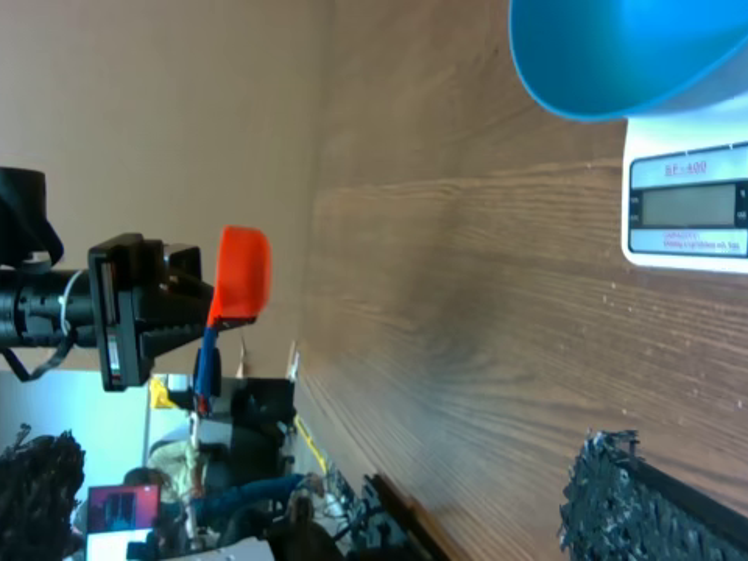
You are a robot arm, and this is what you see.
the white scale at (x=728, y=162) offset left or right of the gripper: right 19.7 centimeters
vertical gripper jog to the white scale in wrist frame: up 2.0 centimeters
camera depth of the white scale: 25.0 centimeters
